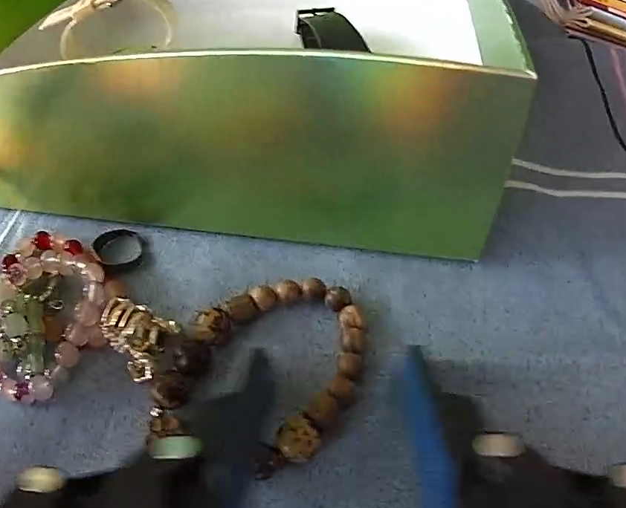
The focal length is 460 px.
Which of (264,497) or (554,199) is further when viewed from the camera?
(554,199)

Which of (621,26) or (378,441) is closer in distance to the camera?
(378,441)

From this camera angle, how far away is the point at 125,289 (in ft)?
0.496

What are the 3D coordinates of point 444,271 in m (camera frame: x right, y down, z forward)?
(0.044, 0.006, 0.149)

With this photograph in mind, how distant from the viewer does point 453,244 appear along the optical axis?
144 millimetres

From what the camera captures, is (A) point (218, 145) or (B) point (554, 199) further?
(B) point (554, 199)

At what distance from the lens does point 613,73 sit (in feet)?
0.727

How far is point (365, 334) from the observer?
5.34 inches

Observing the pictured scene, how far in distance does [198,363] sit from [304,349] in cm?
3.2

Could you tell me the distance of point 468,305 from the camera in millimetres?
141

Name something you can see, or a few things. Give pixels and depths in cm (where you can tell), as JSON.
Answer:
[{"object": "dark ring", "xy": [120, 249]}, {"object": "pink bead bracelets", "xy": [47, 327]}, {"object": "gold chain", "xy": [137, 331]}, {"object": "wooden bead bracelet", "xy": [352, 327]}, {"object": "blue cloth", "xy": [568, 320], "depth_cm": 13.4}]

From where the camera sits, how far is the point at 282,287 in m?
0.142

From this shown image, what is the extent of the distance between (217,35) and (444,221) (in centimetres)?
18.9

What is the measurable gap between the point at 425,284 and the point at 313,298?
0.121 feet

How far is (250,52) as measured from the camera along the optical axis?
0.336 feet

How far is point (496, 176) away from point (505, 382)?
6.1cm

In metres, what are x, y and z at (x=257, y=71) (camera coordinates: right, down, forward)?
(-0.014, -0.045, 0.106)

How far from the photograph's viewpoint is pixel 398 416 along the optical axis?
121 millimetres
